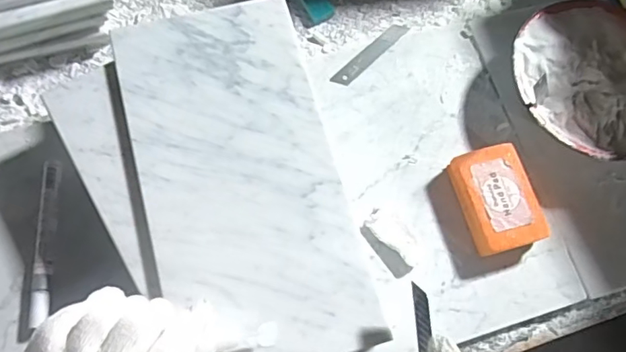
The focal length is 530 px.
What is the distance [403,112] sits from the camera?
1.730 ft

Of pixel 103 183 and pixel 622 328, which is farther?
pixel 622 328

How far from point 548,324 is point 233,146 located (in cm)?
32.8

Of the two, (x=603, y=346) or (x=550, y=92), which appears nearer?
(x=550, y=92)

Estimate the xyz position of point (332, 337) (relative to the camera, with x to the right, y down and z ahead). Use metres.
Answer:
(0.014, 0.115, 0.375)

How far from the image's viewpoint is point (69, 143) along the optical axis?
1.386 ft

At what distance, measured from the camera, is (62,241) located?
451 millimetres

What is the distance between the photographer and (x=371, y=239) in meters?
0.481

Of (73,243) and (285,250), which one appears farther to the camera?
(73,243)

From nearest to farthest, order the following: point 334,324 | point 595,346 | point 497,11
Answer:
point 334,324 < point 497,11 < point 595,346

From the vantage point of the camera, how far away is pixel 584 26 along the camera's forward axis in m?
0.516

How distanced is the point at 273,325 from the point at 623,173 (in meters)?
0.379

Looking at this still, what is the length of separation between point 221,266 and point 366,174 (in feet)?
0.593

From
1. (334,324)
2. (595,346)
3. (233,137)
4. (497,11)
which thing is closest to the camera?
(334,324)

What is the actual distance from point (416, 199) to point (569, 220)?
148 mm

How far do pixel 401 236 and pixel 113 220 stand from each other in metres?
0.246

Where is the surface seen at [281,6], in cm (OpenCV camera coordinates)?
(-2.8, -15.0, 46.4)

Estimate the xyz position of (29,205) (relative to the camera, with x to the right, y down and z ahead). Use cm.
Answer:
(-25.0, 2.6, 46.3)

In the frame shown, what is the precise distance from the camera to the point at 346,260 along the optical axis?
39.4 centimetres

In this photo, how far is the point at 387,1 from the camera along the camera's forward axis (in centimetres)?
58.3

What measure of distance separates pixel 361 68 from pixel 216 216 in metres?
0.234

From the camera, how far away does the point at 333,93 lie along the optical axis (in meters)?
0.527

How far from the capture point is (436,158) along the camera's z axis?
0.512 m
